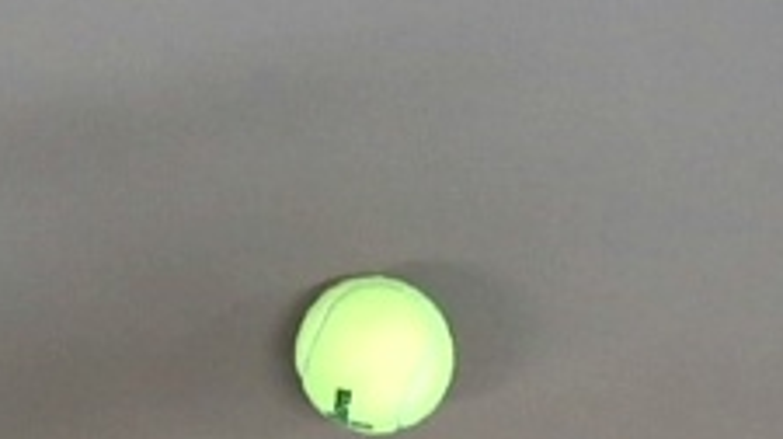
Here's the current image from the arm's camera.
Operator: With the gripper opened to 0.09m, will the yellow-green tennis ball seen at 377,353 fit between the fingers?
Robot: yes
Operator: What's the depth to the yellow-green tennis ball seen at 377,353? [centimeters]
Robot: Roughly 55.4cm from the viewpoint.
